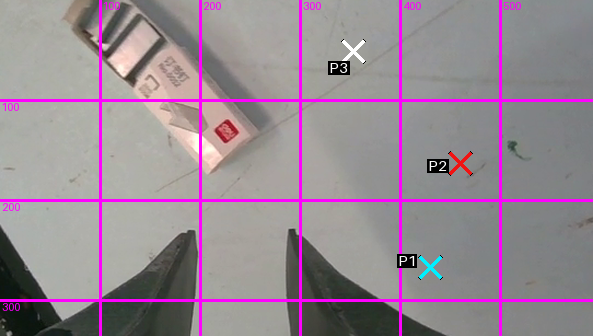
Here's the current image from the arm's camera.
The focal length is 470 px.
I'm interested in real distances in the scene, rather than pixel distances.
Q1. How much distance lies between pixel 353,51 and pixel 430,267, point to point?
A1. approx. 0.108 m

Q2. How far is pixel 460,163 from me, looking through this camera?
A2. approx. 0.223 m

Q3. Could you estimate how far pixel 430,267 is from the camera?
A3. approx. 0.232 m

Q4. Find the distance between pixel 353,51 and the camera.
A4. approx. 0.219 m

